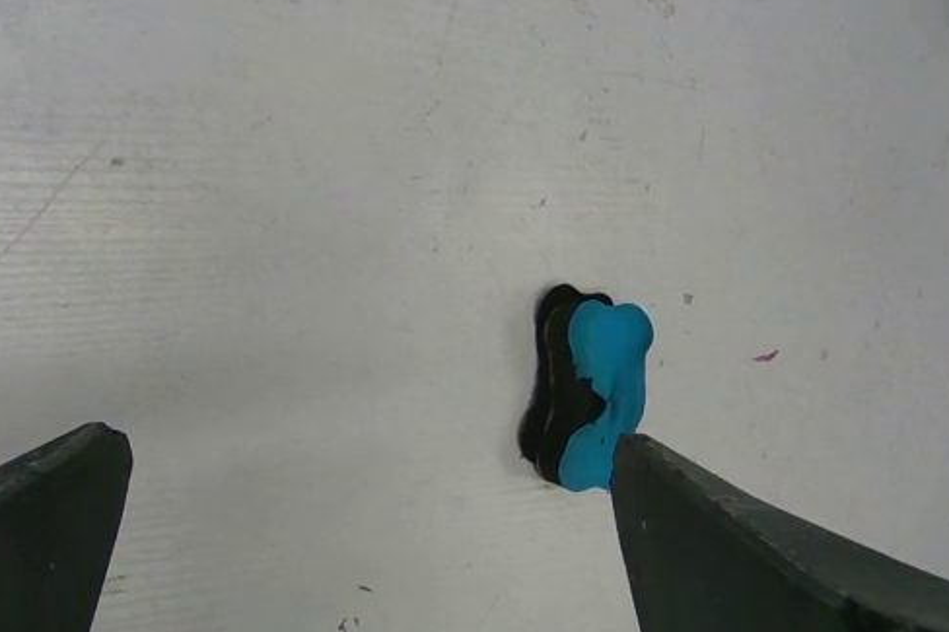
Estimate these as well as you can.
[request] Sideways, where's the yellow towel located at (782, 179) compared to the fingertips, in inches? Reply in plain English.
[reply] There isn't a yellow towel in this view.
